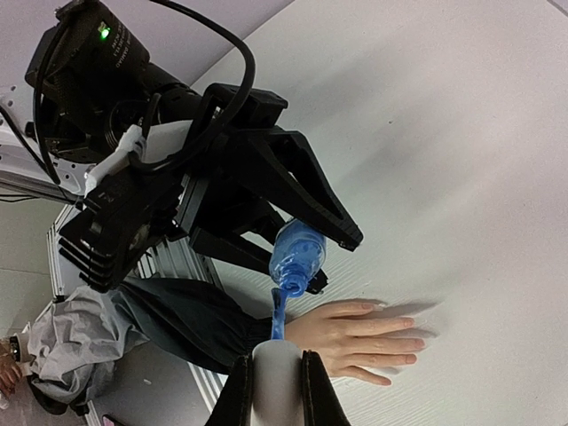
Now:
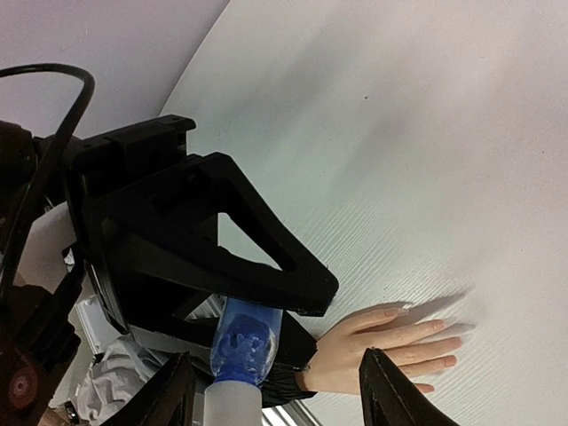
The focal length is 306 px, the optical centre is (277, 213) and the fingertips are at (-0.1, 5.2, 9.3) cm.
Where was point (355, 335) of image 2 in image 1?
[331, 319]
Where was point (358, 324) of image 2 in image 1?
[336, 311]
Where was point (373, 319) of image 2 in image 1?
[350, 309]
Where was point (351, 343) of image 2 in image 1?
[327, 326]
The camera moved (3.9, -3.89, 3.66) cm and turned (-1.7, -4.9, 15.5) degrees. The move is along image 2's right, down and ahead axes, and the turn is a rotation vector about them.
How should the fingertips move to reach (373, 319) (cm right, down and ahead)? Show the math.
Same point in image 1: (350, 309)
Lens distortion: too large to triangulate
Estimated depth ≈ 29.1 cm
Right of the camera ≈ 9.8 cm
Down from the camera ≈ 10.9 cm
Offset = (right, down, depth) - fingertips = (9.8, 10.9, 29.1) - (-0.1, 5.2, 9.3) = (9.9, 5.7, 19.8) cm
Between the fingers? no
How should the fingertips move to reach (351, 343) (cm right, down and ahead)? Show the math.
Same point in image 1: (327, 326)
Lens distortion: too large to triangulate
Estimated depth ≈ 28.7 cm
Right of the camera ≈ 7.6 cm
Down from the camera ≈ 13.3 cm
Offset = (right, down, depth) - fingertips = (7.6, 13.3, 28.7) - (-0.1, 5.2, 9.3) = (7.7, 8.1, 19.4) cm
Between the fingers? no
